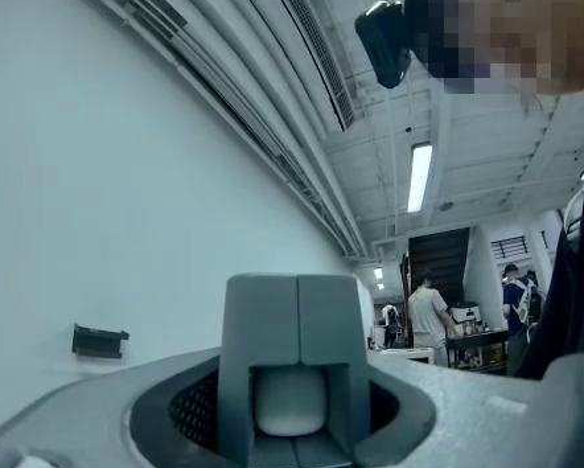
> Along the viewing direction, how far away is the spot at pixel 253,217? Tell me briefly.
Roughly 4.8 feet from the viewpoint.
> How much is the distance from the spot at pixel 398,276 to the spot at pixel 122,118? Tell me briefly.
Best guess: 18.2 feet.
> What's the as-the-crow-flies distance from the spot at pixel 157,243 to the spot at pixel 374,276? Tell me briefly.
Roughly 15.8 feet.
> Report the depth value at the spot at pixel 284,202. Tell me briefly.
Roughly 6.7 feet from the viewpoint.
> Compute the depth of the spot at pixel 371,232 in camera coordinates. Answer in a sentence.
The camera is 12.1 feet from the spot at pixel 371,232.
